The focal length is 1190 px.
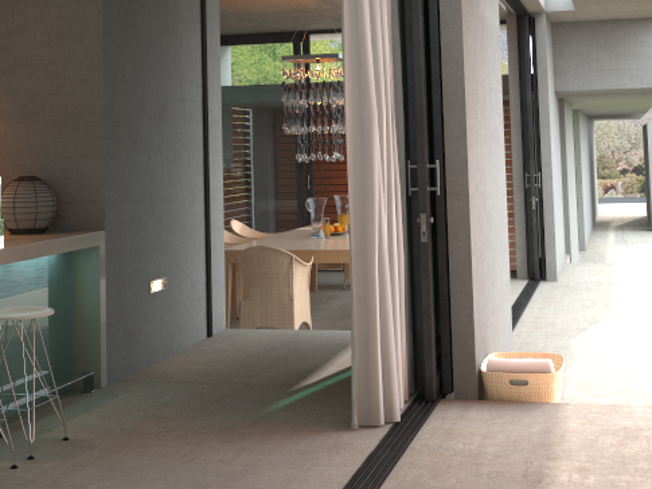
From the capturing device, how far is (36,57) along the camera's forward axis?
711 centimetres

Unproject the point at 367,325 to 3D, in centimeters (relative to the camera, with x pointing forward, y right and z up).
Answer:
(596, 20, -39)

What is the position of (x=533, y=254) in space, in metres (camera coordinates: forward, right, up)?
(14.67, 2.50, -0.10)

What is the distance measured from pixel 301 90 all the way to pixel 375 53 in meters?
6.30

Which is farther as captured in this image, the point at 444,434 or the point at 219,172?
the point at 219,172

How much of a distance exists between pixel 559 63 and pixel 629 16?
111 cm

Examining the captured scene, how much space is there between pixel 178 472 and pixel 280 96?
11.2 metres

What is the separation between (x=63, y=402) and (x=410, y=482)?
2414 millimetres

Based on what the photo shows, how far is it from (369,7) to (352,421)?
6.67ft

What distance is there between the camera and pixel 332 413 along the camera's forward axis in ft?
20.7

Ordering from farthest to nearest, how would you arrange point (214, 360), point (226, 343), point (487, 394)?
point (226, 343)
point (214, 360)
point (487, 394)

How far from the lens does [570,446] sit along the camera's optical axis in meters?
5.63

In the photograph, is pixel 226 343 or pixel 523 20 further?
pixel 523 20

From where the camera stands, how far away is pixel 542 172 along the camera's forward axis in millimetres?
14575

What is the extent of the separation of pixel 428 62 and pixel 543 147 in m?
8.10

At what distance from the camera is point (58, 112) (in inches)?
280

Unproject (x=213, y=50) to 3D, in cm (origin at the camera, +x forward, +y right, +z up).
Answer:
(895, -86, 147)

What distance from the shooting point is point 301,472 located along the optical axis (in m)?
5.22

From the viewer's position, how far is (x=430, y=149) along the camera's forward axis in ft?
22.1

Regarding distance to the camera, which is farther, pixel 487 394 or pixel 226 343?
pixel 226 343

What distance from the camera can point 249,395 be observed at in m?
6.80

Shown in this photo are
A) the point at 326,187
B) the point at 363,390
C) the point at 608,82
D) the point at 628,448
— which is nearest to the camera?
the point at 628,448

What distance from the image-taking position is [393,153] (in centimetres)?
631
